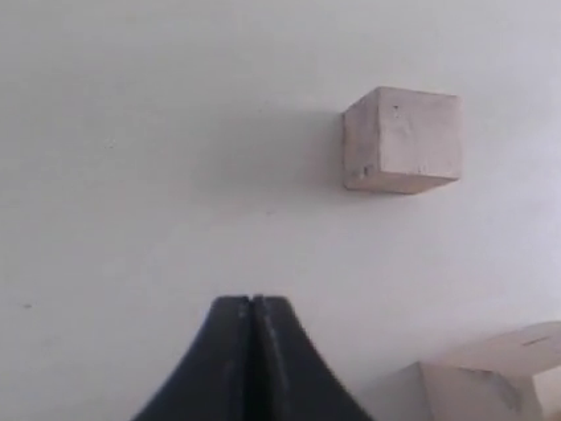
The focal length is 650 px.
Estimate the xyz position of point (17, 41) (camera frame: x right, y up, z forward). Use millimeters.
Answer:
(-116, 74, 279)

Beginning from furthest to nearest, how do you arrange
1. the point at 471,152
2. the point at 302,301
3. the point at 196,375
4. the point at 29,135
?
the point at 471,152, the point at 302,301, the point at 29,135, the point at 196,375

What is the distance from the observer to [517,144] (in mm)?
348

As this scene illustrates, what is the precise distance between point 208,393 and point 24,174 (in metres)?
0.21

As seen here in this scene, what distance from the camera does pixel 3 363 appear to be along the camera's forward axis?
0.841ft

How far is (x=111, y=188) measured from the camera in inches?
11.04

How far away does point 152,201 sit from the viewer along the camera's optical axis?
0.28m

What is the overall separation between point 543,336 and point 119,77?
0.22m

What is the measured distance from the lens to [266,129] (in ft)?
1.01

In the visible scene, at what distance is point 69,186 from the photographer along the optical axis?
275 millimetres

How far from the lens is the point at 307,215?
30.6 centimetres

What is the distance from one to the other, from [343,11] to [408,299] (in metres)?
0.15

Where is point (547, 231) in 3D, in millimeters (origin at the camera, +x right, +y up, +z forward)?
(136, -10, 344)

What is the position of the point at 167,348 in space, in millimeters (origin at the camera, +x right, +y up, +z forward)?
(-48, -58, 276)

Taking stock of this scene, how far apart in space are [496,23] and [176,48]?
178 millimetres

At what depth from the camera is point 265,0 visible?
0.32 metres

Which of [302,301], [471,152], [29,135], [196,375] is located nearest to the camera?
[196,375]

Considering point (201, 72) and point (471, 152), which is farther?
point (471, 152)

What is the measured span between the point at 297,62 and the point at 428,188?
0.09m

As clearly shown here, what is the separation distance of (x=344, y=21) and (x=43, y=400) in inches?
8.83

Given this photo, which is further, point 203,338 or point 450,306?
point 450,306

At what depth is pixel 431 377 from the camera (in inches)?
11.82
